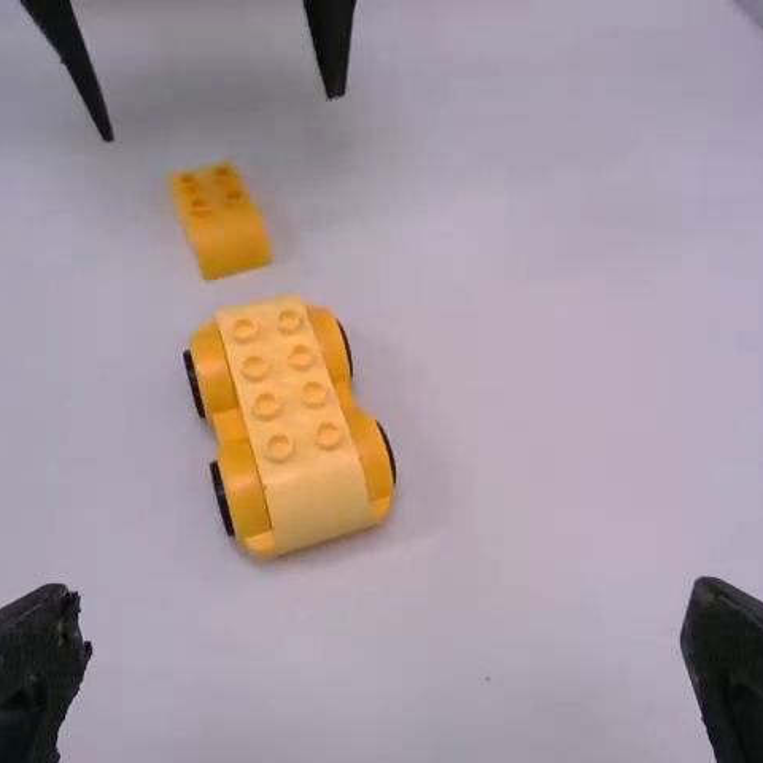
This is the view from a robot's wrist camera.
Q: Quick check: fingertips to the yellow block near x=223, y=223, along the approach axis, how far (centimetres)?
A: ~20.4 centimetres
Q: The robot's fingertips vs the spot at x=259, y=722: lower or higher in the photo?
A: Higher
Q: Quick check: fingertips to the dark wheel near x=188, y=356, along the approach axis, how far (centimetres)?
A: ~13.8 centimetres
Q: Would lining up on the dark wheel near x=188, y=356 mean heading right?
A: No
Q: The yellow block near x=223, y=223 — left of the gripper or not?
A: Yes
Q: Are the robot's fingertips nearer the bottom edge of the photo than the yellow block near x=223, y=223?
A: Yes
